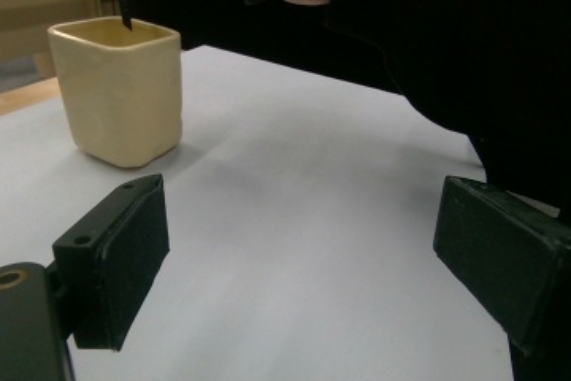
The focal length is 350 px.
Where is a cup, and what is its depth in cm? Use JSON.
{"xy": [116, 62], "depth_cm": 25.3}
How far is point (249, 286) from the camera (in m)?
0.234
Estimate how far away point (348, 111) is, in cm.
47.8
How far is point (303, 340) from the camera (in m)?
0.207
